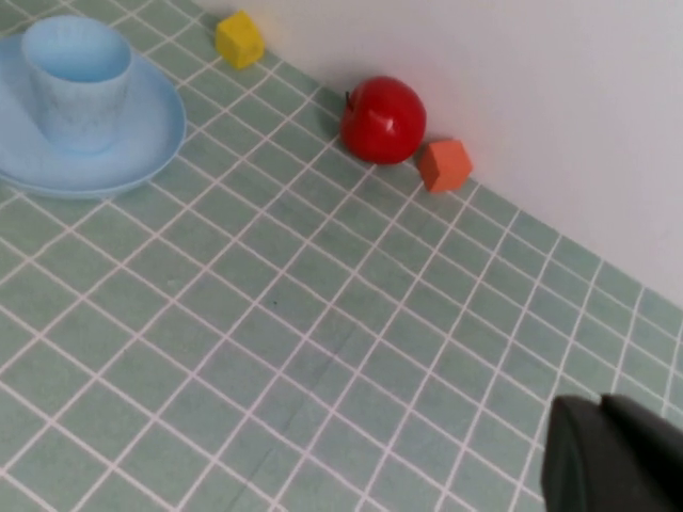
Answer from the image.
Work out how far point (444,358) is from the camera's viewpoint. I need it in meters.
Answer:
0.518
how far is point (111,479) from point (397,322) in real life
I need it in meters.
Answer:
0.243
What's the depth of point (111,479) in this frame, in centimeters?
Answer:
39.1
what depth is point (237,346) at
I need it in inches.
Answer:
18.4
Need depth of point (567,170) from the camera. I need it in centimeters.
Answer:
59.0
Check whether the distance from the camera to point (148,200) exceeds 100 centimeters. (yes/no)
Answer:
No
